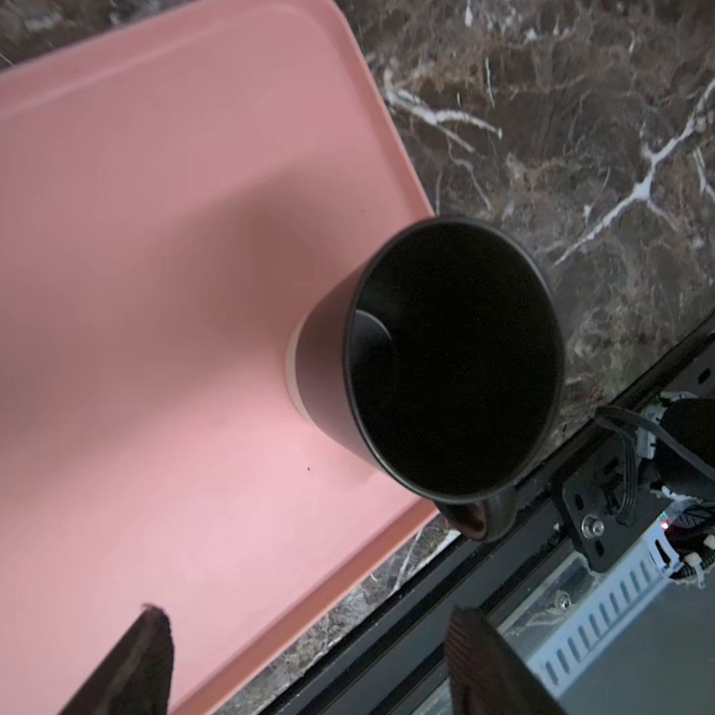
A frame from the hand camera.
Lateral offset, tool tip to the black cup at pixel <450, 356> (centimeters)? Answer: Right by 6.9 centimeters.
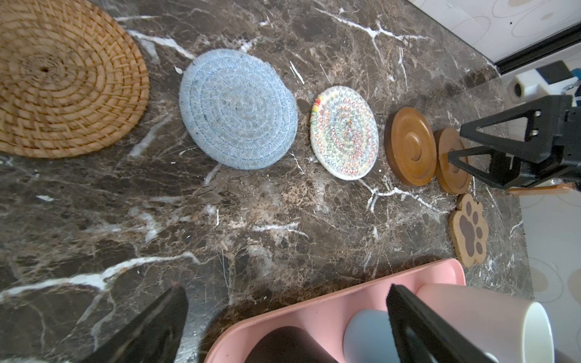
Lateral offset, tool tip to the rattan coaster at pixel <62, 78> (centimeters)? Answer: Left by 14.4 centimeters.
